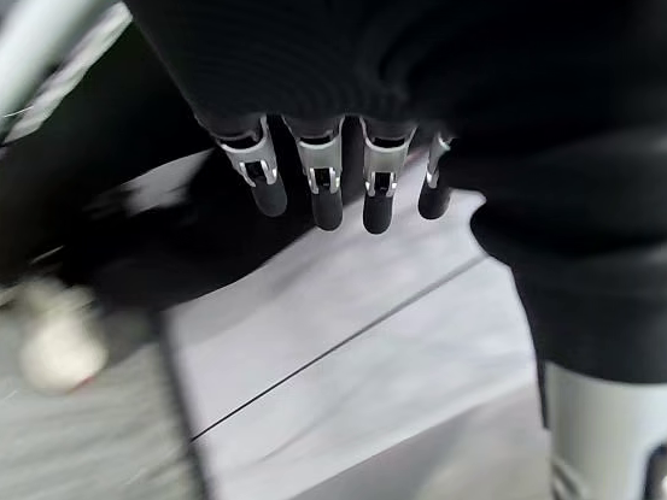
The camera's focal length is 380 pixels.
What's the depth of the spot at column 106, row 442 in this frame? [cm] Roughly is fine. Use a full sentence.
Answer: The camera is separated from the spot at column 106, row 442 by 68cm.
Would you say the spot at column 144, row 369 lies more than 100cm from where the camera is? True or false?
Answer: False
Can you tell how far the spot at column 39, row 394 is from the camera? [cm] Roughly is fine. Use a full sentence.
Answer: Looking through the camera, the spot at column 39, row 394 is about 64cm away.
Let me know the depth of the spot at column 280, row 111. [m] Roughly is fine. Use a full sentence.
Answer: In camera coordinates, the spot at column 280, row 111 has a depth of 0.09m.
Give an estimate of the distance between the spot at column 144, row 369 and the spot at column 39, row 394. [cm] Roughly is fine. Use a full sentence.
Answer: The straight-line distance between the spot at column 144, row 369 and the spot at column 39, row 394 is 20cm.
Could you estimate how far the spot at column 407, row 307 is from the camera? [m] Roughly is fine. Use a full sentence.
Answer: The distance between the lens and the spot at column 407, row 307 is 0.64m.
